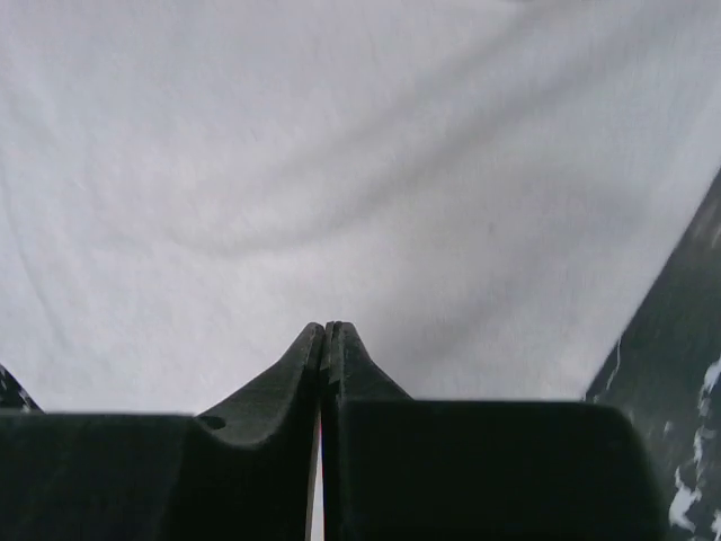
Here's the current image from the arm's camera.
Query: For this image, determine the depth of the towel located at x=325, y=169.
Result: Around 22.6cm.
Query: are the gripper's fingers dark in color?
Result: yes, they're black or very dark.
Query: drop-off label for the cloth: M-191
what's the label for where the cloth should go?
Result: M-191
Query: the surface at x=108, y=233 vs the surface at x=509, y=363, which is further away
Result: The surface at x=108, y=233 is the more distant one.
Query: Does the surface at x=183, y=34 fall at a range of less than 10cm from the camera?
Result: no
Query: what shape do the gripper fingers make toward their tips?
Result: a tapered point
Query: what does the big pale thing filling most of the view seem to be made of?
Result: it looks like soft fabric.
